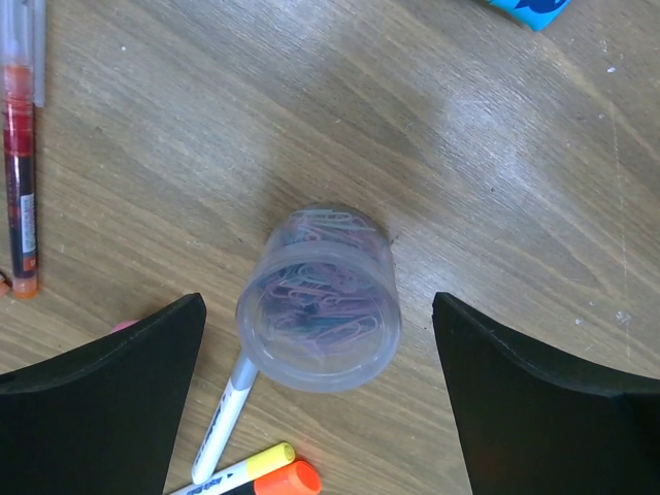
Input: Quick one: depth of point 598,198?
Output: roughly 17.0 cm
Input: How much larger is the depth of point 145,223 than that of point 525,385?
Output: roughly 11.1 cm
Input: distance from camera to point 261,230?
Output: roughly 18.6 cm
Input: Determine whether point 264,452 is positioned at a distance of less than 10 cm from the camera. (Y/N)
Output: N
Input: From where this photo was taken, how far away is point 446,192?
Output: roughly 17.3 cm
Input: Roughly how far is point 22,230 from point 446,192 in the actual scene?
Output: roughly 19.3 cm
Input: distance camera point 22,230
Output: roughly 18.4 cm
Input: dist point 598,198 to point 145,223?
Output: roughly 20.1 cm
